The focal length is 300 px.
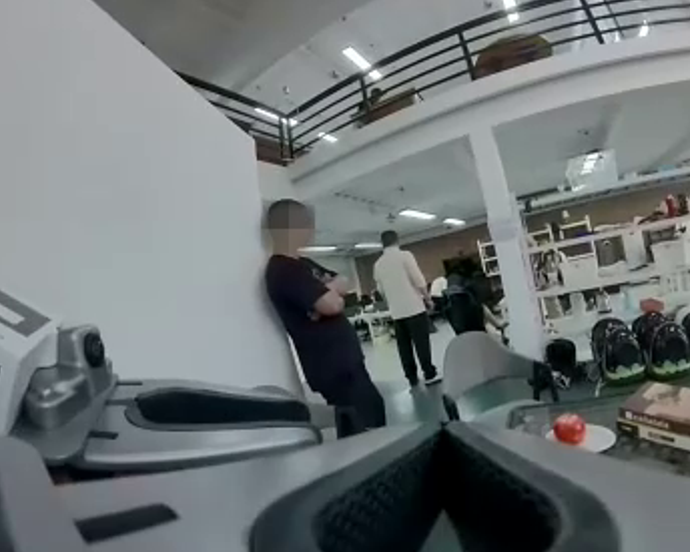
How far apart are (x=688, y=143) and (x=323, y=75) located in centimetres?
669.7

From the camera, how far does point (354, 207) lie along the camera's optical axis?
5.19m

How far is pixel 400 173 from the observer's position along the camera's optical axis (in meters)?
3.94

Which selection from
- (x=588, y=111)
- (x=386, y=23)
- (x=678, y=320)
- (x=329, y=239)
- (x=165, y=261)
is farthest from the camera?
(x=329, y=239)

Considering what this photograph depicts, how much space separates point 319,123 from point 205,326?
3346mm

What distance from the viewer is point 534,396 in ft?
3.94

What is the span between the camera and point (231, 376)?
4.096 ft

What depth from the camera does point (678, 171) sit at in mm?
1413

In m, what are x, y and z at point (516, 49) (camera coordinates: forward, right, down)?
(2.350, 1.598, -2.390)

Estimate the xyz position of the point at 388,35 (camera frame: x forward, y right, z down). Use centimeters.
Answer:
(459.1, 51.5, -427.5)

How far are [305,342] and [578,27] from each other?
379.4 centimetres

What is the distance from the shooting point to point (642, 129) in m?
2.39

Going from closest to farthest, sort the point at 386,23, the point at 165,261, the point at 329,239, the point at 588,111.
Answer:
the point at 165,261 → the point at 588,111 → the point at 386,23 → the point at 329,239

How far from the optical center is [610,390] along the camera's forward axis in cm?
153.3

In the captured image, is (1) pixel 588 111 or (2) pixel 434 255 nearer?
(1) pixel 588 111

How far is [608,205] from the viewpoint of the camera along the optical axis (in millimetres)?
4604

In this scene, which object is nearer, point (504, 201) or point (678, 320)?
point (678, 320)

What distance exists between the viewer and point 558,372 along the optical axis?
6.527 ft

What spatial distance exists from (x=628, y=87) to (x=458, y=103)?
152.7 cm

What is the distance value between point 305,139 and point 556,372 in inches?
160.70

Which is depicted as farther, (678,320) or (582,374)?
(582,374)

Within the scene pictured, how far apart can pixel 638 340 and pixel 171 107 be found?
10.518 feet

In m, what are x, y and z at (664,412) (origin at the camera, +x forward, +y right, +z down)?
(0.397, 0.691, 0.320)
